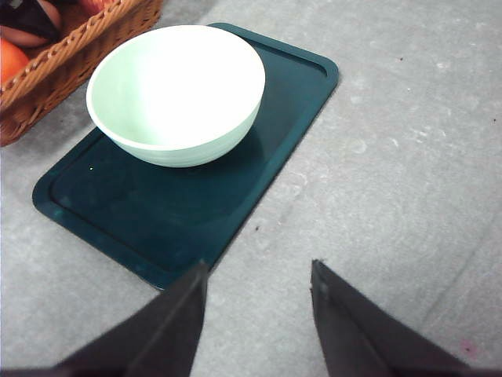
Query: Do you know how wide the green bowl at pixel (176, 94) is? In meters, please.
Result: 0.126 m
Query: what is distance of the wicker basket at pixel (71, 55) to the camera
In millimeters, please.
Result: That's 300 mm.
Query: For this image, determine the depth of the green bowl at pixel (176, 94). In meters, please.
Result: It's roughly 0.318 m from the lens.
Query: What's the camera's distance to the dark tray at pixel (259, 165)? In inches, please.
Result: Estimated at 11.7 in.
